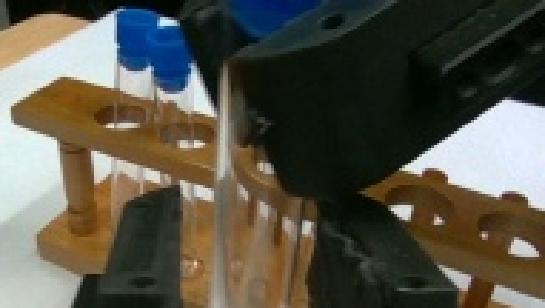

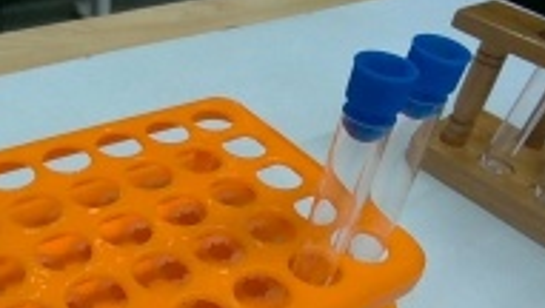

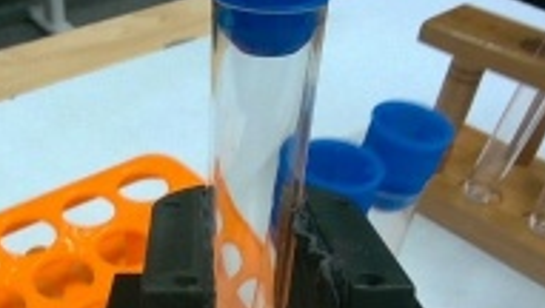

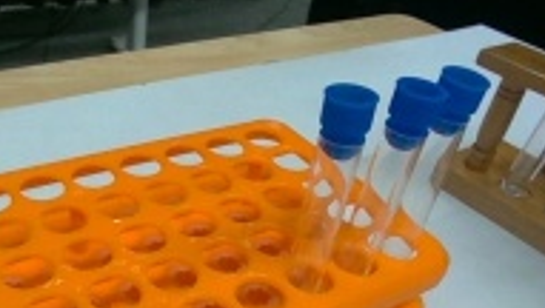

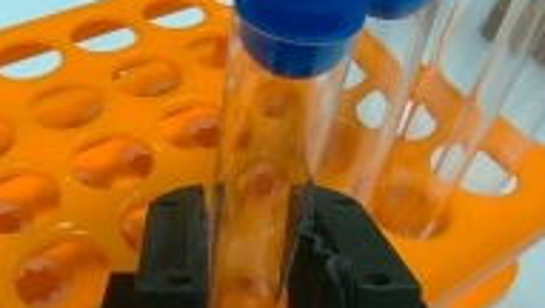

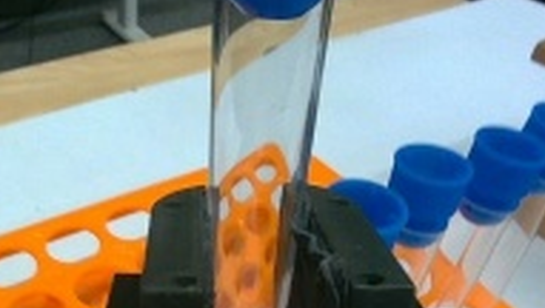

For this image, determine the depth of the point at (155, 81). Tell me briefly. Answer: Roughly 0.441 meters from the viewpoint.
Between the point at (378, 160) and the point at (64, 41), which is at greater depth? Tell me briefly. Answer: The point at (64, 41) is further away.
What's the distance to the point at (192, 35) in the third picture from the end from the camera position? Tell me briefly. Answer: I'd estimate 2.201 meters.
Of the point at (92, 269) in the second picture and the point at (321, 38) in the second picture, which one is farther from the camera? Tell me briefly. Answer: The more distant is the point at (321, 38) in the second picture.
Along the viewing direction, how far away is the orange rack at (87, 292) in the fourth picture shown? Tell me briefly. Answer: It's 0.197 meters away.
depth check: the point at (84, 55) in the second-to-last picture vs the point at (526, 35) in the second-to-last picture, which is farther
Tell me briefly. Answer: It would be the point at (84, 55) in the second-to-last picture.
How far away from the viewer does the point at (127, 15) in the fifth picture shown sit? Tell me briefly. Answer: Somewhere near 0.175 meters.
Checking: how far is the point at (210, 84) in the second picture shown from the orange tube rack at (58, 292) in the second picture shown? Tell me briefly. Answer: Around 0.241 meters.
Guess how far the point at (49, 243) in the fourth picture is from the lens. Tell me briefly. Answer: 0.213 meters, roughly.
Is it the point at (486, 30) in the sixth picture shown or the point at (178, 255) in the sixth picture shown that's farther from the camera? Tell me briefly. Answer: The point at (486, 30) in the sixth picture shown lies farther out.
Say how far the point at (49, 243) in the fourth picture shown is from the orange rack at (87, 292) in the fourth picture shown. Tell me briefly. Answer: About 0.028 meters.
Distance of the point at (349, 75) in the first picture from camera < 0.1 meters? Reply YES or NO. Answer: YES
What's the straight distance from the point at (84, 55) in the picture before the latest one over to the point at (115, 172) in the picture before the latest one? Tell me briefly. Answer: Straight line: 0.042 meters.
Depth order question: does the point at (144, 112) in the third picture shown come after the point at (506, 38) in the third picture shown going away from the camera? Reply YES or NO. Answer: YES
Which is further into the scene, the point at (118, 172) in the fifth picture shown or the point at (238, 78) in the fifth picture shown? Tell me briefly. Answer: The farther one is the point at (118, 172) in the fifth picture shown.
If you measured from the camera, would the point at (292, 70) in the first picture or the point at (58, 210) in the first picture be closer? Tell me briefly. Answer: That would be the point at (292, 70) in the first picture.
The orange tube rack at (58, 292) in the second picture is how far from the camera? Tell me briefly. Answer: Its depth is about 0.171 meters.
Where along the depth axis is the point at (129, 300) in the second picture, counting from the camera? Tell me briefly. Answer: Maybe 0.174 meters.
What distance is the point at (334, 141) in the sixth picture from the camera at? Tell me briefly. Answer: Around 0.370 meters.
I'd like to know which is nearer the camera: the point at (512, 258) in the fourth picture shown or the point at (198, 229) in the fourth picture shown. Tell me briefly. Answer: The closer one is the point at (198, 229) in the fourth picture shown.
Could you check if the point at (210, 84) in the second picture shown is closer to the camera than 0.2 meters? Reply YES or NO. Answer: NO
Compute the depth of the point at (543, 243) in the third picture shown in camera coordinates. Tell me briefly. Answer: Estimated at 0.272 meters.
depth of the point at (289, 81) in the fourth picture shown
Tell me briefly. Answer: It's 0.492 meters away.
